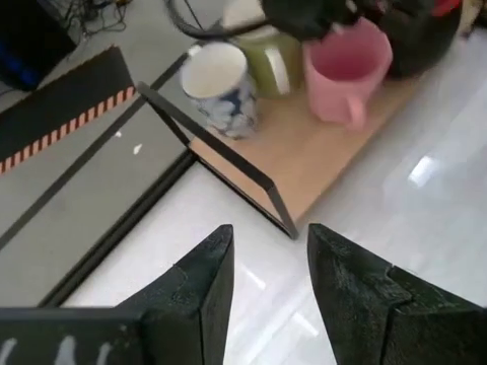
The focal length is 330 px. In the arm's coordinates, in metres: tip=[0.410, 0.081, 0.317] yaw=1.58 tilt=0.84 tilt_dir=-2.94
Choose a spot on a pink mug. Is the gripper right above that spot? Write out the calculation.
Pink mug: pixel (348, 59)
Spot straight below the gripper: (309, 321)
Error right in the picture ≈ 0.076 m
Error up in the picture ≈ 0.270 m
Picture right, in the arm's axes = (cos(yaw), sin(yaw)) = (cos(1.58), sin(1.58)) = (-0.009, 1.000)
Picture up, in the arm's axes = (-sin(yaw), cos(yaw)) = (-1.000, -0.009)
Move = error right × picture right + error up × picture up = 0.076 × (-0.009, 1.000) + 0.270 × (-1.000, -0.009) = (-0.271, 0.074) m
New position = tip + move = (0.410, 0.081) + (-0.271, 0.074) = (0.139, 0.155) m
Length of the move = √((-0.271)² + 0.074²) = 0.281 m
Lined up (within 0.02 m)? 0.281 ≥ 0.02, so no
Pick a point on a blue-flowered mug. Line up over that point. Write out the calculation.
Blue-flowered mug: pixel (215, 79)
Spot straight below the gripper: (309, 321)
Error right in the picture ≈ -0.077 m
Error up in the picture ≈ 0.249 m
Picture right, in the arm's axes = (cos(yaw), sin(yaw)) = (cos(1.58), sin(1.58)) = (-0.009, 1.000)
Picture up, in the arm's axes = (-sin(yaw), cos(yaw)) = (-1.000, -0.009)
Move = error right × picture right + error up × picture up = -0.077 × (-0.009, 1.000) + 0.249 × (-1.000, -0.009) = (-0.248, -0.079) m
New position = tip + move = (0.410, 0.081) + (-0.248, -0.079) = (0.162, 0.002) m
Length of the move = √((-0.248)² + (-0.079)²) = 0.260 m
Lined up before moving (within 0.02 m)? 0.260 ≥ 0.02, so no
